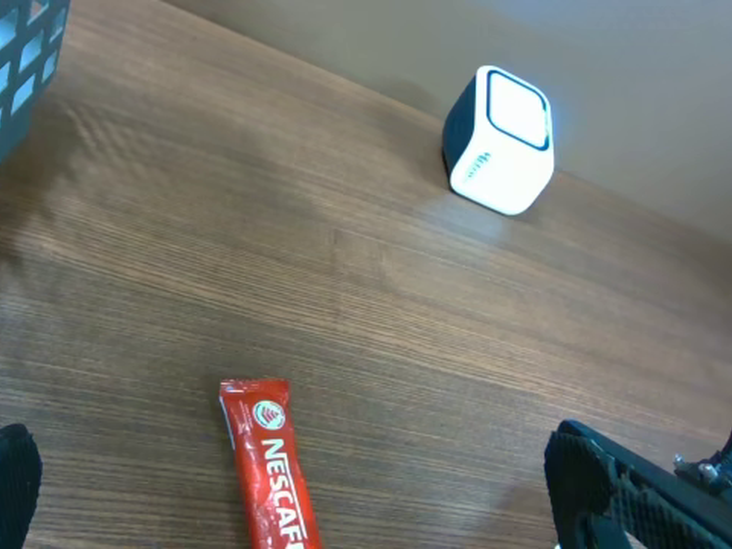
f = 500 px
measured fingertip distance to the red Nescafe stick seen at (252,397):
13.0 cm
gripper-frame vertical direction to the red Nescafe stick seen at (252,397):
down
